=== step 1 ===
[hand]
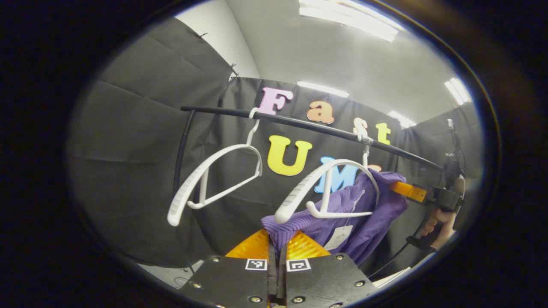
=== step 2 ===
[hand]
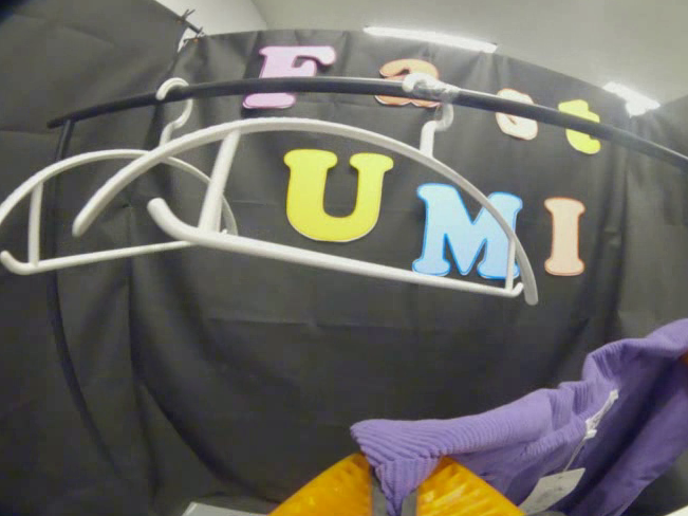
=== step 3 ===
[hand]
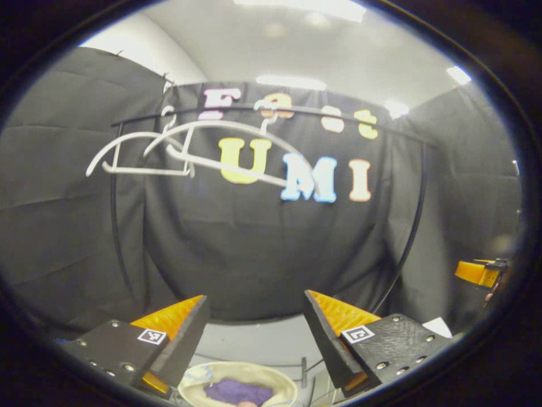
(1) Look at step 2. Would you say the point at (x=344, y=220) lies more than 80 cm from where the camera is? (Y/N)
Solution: Y
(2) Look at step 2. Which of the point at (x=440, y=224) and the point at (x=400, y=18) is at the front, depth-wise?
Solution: Going with the point at (x=440, y=224).
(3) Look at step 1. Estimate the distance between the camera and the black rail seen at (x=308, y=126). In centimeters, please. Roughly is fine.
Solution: It's 29 cm away.
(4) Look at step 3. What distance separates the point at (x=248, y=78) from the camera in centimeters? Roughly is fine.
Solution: I'd say 253 cm.
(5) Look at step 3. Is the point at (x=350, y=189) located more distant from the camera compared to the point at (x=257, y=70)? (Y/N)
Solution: N
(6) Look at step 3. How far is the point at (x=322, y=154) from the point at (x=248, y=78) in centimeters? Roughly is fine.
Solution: That's roughly 277 cm.
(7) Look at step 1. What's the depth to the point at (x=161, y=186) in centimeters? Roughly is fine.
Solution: Roughly 65 cm.
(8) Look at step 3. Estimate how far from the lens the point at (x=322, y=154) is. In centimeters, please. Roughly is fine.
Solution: Approximately 107 cm.
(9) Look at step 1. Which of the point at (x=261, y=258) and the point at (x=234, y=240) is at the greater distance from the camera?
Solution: The point at (x=234, y=240) is deeper.
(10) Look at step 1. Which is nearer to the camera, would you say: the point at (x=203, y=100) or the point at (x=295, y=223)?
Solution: The point at (x=295, y=223), by the look of it.
